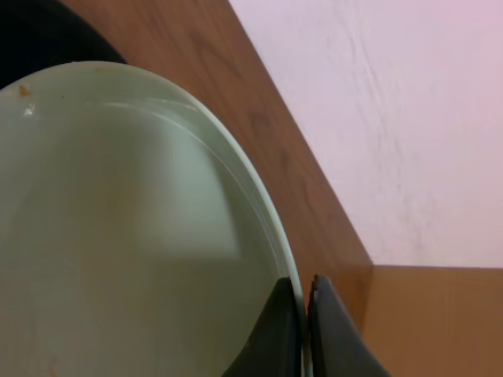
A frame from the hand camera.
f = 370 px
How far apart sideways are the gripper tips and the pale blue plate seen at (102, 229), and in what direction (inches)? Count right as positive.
-2.9

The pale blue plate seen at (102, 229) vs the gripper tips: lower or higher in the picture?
higher

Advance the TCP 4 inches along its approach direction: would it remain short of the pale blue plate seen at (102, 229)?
no

